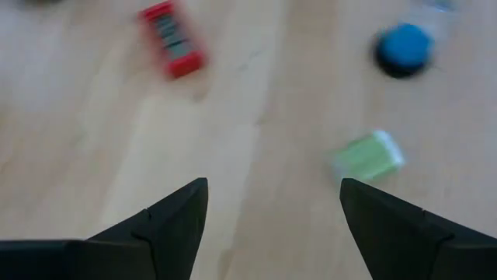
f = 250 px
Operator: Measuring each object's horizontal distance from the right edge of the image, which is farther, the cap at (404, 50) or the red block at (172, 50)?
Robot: the red block
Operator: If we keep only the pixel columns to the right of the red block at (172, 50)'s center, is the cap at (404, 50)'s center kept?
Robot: yes
